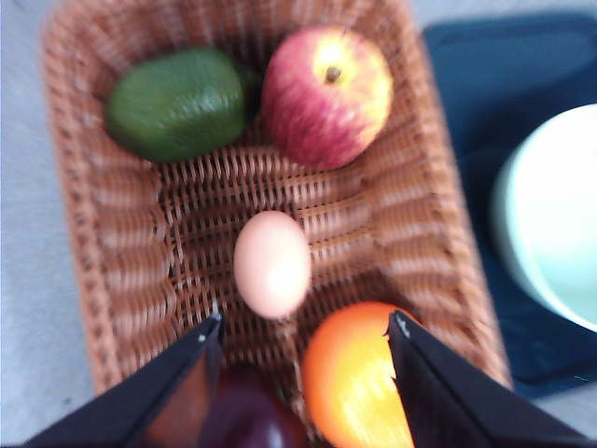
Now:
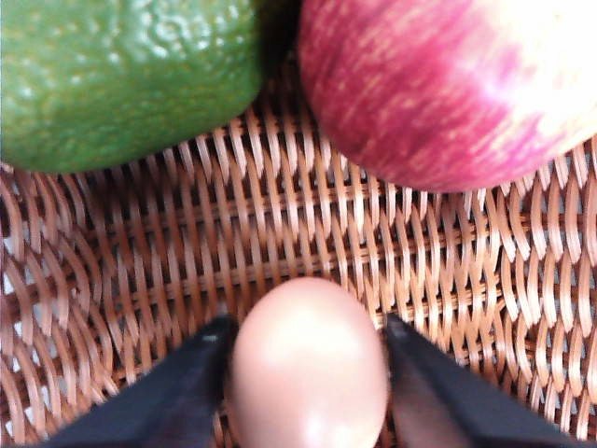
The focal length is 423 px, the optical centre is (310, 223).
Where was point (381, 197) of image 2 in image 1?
[307, 184]
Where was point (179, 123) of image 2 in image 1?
[213, 139]
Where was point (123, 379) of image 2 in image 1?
[174, 281]
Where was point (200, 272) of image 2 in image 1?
[215, 223]
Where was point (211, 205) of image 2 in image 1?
[221, 190]
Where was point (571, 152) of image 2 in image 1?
[386, 154]
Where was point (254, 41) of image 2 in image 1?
[244, 106]
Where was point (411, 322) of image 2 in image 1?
[328, 251]
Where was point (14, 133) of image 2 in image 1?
[154, 137]
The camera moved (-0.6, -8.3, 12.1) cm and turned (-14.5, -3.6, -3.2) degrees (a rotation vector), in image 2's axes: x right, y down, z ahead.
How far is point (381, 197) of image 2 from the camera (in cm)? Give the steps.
In image 1: (307, 184)
Lens distortion: small
With the camera's turn undone = (307, 184) rotated by (14.5, 3.6, 3.2) degrees = (340, 71)
Shift in y = 71 - 197 = -126 px
Pixels from centre = 71 - 223 = -152 px
Depth = (focal length × move down - pixels from centre × move ahead) / shift = (423 × (-8.3) - (-152) × 12.1) / (-126) = (-3510.9 - (-1839.2)) / (-126) = -1671.7 / (-126) = 13.3 cm
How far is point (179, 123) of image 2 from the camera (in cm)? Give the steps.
In image 1: (213, 139)
Lens distortion: small
With the camera's turn undone = (213, 139) rotated by (14.5, 3.6, 3.2) degrees = (242, 16)
Shift in y = 16 - 123 = -107 px
Pixels from centre = 16 - 223 = -207 px
Depth = (focal length × move down - pixels from centre × move ahead) / shift = (423 × (-8.3) - (-207) × 12.1) / (-107) = (-3510.9 - (-2504.7)) / (-107) = -1006.2 / (-107) = 9.4 cm
